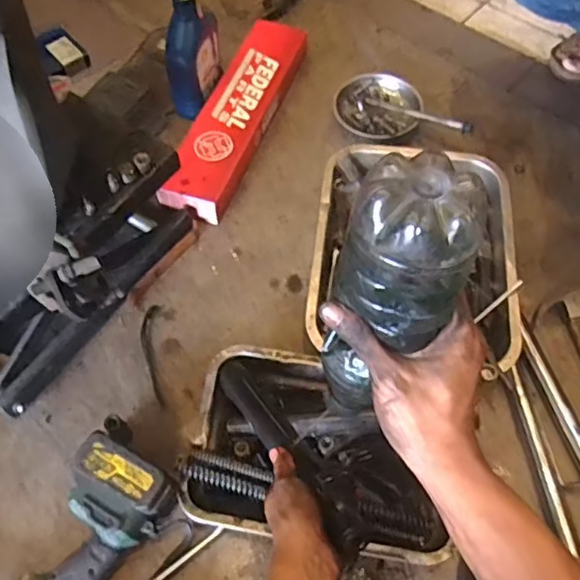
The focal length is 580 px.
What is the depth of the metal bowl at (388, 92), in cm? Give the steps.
Edge pixels: (333, 109), (424, 109)
Physical size ≈ 15.7 cm
Size in the image = 424 - 333 = 91 px
Depth = focal length × physical size / size in the image = 580 × 15.7 / 91 = 100.1 cm
